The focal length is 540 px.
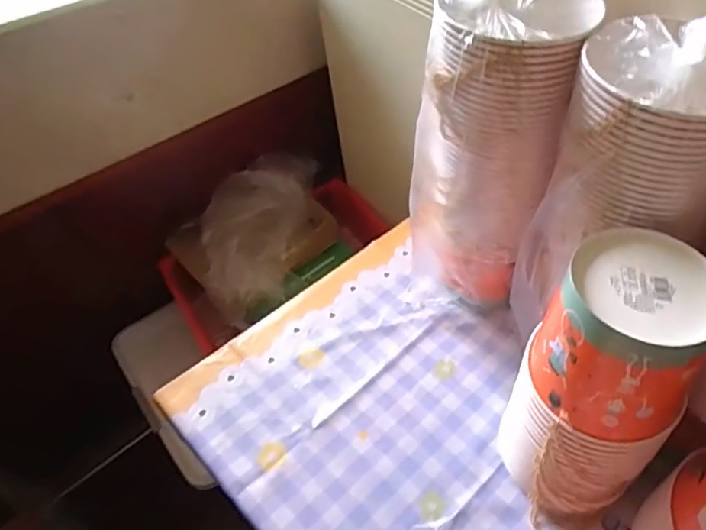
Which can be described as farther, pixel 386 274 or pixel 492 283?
pixel 386 274

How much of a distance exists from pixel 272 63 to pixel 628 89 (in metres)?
0.925

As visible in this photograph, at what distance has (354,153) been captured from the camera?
1.322 m

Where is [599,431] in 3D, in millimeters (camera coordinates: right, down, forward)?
(223, 151, 461)

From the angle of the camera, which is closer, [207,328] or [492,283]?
[492,283]

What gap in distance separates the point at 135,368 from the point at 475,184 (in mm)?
938

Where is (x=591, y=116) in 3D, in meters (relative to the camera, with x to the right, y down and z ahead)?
(0.215, -0.134, 0.460)

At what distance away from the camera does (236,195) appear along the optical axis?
1164 mm

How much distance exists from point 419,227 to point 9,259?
2.457 ft

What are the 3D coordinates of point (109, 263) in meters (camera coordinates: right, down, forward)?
(-0.492, -0.002, 1.224)

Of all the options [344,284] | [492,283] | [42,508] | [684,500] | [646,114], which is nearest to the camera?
[646,114]

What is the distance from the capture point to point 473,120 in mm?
550

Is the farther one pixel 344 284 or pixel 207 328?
pixel 207 328

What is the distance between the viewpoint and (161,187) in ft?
3.903

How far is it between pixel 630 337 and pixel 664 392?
0.073m

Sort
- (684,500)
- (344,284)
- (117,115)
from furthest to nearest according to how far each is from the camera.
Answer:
1. (117,115)
2. (344,284)
3. (684,500)

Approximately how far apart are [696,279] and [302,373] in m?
0.525

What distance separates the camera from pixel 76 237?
1.132m

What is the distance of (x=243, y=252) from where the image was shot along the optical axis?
1111 mm

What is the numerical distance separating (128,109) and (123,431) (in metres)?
0.828

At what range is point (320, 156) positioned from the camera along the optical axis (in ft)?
4.340

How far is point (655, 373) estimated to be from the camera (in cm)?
40.5

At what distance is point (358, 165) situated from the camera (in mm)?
1332
